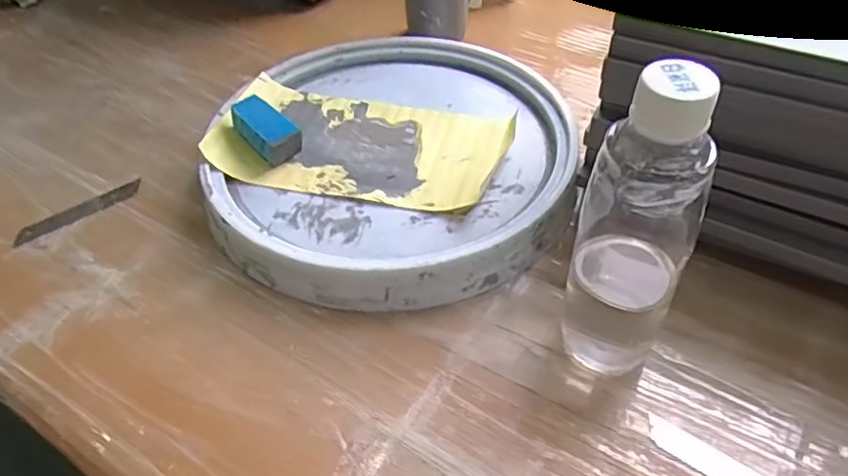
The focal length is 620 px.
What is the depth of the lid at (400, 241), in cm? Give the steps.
Endpoints: (198, 167), (578, 167)
True span ≈ 31.1 cm
Span in pixels = 578 − 198 = 380 px
Depth = focal length × true span ÷ span in pixels = 620 × 31.1 ÷ 380 = 50.7 cm
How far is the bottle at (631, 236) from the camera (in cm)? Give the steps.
Endpoints: (683, 58), (598, 371)
True span ≈ 16.7 cm
Span in pixels = √((683 − 598)² + (371 − 58)²) = 324 px
Depth = focal length × true span ÷ span in pixels = 620 × 16.7 ÷ 324 = 32.0 cm
